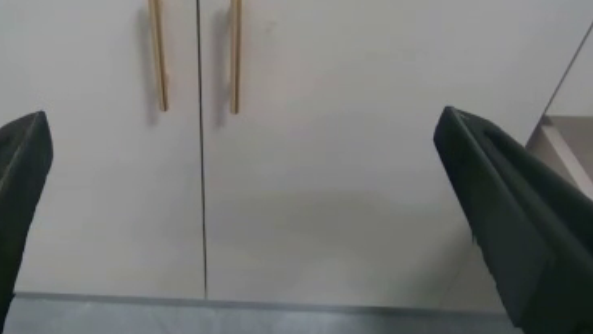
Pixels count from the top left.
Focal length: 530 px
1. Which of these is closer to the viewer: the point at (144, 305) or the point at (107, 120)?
point at (107, 120)
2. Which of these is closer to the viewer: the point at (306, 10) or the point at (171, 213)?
point at (306, 10)
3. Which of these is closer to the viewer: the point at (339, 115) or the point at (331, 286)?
point at (339, 115)
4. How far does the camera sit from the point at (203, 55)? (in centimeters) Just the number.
58.3
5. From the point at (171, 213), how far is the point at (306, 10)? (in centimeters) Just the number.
38.6
